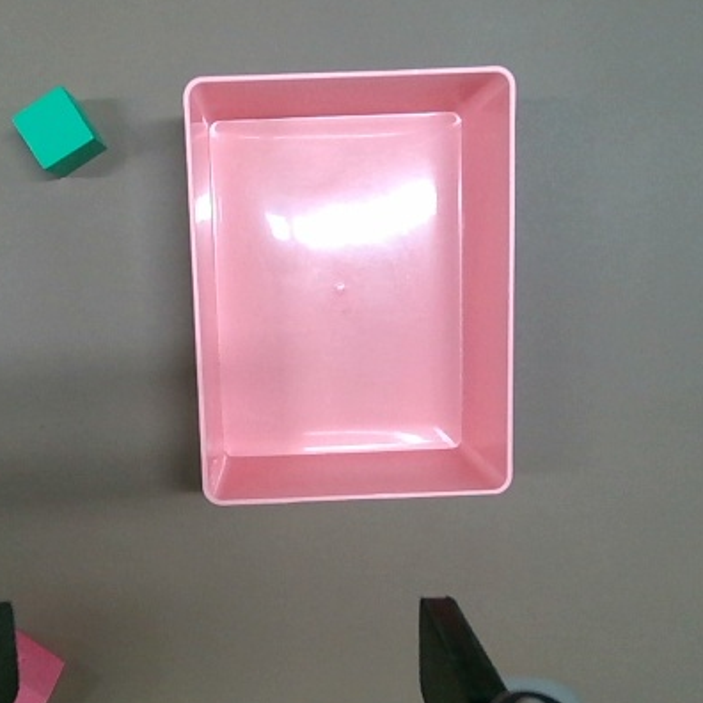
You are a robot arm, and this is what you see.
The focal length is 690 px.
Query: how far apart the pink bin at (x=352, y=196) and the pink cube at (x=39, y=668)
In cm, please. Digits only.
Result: 52.3
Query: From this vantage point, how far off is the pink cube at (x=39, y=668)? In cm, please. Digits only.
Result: 64.5
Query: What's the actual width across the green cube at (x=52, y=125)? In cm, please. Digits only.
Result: 5.0
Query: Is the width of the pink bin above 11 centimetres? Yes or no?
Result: Yes.
